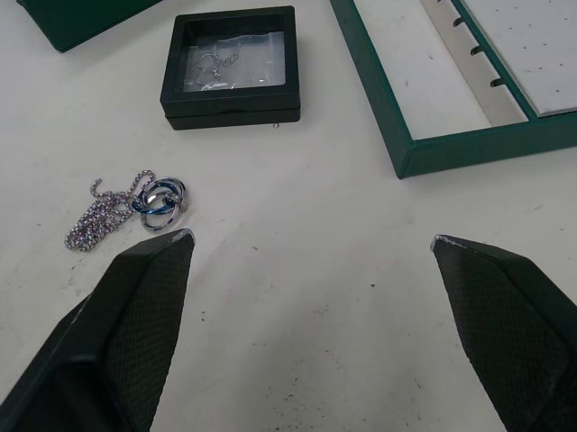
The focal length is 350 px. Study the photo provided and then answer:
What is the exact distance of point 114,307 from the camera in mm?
62

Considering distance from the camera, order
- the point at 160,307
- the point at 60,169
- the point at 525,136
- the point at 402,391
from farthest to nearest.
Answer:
the point at 60,169 → the point at 525,136 → the point at 402,391 → the point at 160,307

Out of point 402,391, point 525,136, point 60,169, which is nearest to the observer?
point 402,391

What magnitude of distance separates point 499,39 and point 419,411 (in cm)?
17.2

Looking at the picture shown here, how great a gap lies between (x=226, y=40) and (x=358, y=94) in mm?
83

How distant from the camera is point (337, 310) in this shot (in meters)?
0.14

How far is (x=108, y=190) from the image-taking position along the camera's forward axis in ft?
0.57

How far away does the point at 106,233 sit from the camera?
0.16 meters

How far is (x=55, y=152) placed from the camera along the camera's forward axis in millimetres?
188

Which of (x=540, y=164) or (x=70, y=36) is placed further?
(x=70, y=36)

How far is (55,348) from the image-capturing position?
5.7 centimetres

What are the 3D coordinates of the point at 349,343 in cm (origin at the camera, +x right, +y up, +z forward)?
(2.4, -4.9, 13.3)

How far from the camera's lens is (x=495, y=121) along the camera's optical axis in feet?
0.55

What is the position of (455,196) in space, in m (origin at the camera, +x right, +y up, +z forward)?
(0.077, 0.009, 0.159)

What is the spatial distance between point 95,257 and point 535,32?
0.24 metres

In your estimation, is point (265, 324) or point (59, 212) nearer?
point (265, 324)

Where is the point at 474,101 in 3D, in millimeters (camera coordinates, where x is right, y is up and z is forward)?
(97, 59, 179)

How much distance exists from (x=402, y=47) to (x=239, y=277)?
0.16 metres

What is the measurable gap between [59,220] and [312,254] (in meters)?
0.12

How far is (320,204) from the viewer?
0.16 meters

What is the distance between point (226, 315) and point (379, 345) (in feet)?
0.20

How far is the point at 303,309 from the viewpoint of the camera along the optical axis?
141 millimetres

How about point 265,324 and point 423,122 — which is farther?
point 423,122
